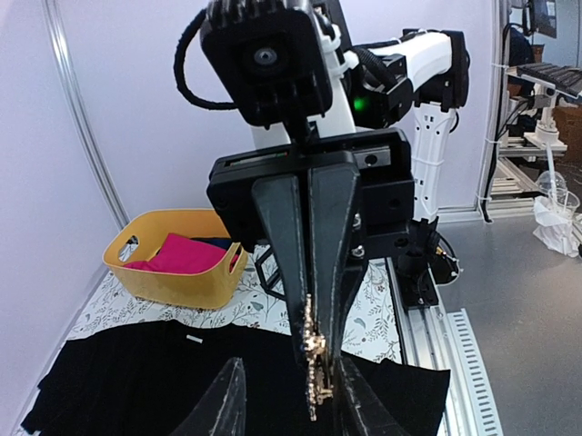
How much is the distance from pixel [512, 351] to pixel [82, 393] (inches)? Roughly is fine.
approximately 30in
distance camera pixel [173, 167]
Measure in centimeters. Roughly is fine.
approximately 76cm
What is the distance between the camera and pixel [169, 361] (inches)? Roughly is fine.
approximately 19in
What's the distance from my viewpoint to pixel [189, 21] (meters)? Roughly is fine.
approximately 0.56m
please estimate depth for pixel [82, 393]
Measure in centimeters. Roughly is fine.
approximately 42cm
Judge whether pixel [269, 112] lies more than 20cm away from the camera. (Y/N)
N
